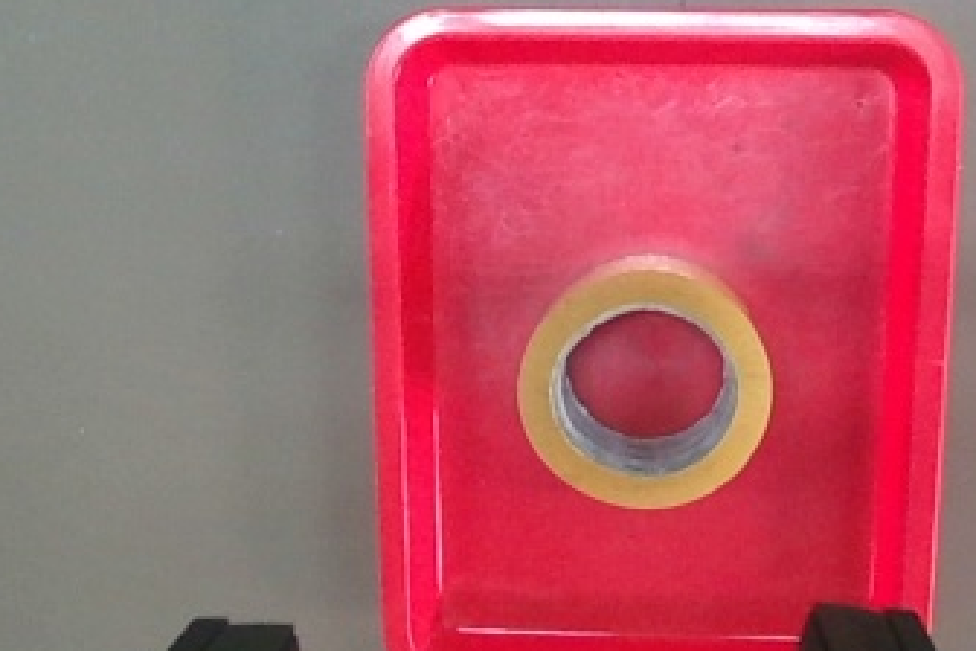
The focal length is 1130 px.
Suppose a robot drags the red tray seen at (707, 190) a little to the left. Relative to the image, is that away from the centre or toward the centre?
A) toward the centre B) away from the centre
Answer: A)
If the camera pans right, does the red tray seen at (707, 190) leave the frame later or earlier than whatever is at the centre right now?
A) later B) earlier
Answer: A)
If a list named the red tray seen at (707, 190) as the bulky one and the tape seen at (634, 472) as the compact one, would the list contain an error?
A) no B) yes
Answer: A)
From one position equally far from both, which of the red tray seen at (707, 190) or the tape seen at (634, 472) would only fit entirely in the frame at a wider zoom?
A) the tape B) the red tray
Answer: B)
